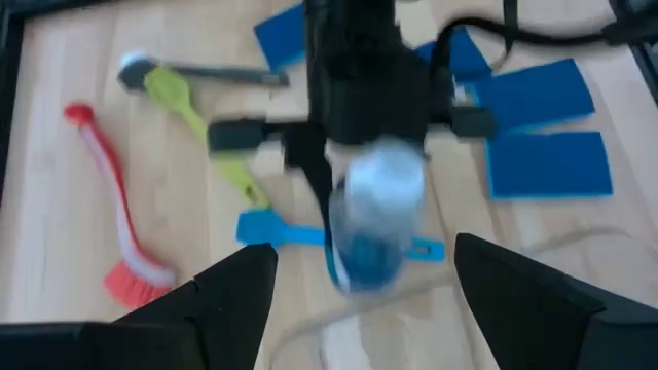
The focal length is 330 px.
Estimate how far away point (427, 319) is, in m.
0.300
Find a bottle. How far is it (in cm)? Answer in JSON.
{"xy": [375, 200], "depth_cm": 17.1}
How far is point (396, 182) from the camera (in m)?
0.168
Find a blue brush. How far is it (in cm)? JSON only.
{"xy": [263, 227], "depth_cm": 31.8}
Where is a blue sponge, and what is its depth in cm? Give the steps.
Pixel: (545, 165)
Opposite edges: (487, 166), (607, 163)
Size in the image = √((607 − 487)² + (166 − 163)²) = 120 px
Physical size ≈ 10.5 cm
Distance from the camera = focal length × physical size / size in the image = 330 × 10.5 / 120 = 28.9 cm
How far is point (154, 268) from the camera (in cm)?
33.3
